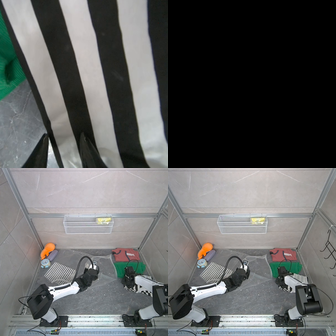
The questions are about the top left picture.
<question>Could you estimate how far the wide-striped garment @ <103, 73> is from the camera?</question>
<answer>88 mm from the camera.</answer>
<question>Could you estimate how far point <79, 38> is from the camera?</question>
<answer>81 mm from the camera.</answer>
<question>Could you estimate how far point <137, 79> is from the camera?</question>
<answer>91 mm from the camera.</answer>
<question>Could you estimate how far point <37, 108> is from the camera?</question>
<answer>93 mm from the camera.</answer>
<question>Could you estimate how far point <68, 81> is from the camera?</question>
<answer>86 mm from the camera.</answer>
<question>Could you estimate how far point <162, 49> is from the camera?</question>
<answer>88 mm from the camera.</answer>
